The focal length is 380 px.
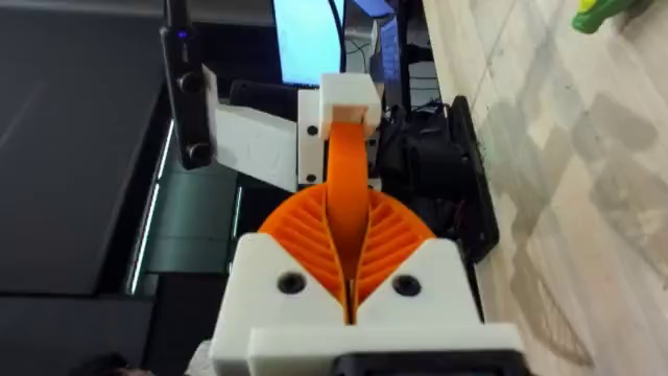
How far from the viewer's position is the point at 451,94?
1.724 ft

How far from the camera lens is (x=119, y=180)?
2377 millimetres

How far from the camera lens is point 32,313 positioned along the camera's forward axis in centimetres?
191.2

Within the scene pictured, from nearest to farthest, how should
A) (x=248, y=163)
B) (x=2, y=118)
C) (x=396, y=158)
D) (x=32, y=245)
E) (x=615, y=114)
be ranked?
(x=615, y=114) < (x=248, y=163) < (x=396, y=158) < (x=32, y=245) < (x=2, y=118)

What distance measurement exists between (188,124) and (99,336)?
2.06 metres

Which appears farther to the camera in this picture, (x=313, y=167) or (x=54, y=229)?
(x=54, y=229)

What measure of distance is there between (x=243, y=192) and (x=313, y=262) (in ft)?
14.10

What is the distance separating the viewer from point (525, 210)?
0.33 meters

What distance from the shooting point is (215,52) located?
3.02 meters

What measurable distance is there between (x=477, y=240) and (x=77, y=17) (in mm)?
3517

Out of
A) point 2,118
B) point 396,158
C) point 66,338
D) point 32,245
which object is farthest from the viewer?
point 2,118

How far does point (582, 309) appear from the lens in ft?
0.82

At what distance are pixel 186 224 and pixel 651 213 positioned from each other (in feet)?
14.58

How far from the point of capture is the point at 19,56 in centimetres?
265.9

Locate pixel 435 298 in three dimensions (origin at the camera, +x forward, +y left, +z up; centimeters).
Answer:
(12.1, -3.1, -3.7)

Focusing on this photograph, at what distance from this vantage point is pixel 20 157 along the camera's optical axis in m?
2.35

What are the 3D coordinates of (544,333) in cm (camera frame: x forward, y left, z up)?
(29.2, -15.7, -11.6)

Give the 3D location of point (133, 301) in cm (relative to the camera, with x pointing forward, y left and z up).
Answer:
(199.9, 107.7, -62.3)

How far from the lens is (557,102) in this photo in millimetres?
287

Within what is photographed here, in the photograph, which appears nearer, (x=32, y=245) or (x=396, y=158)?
(x=396, y=158)

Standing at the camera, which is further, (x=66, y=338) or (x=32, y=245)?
(x=32, y=245)

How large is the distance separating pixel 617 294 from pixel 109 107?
9.808ft

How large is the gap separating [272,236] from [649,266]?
0.656ft
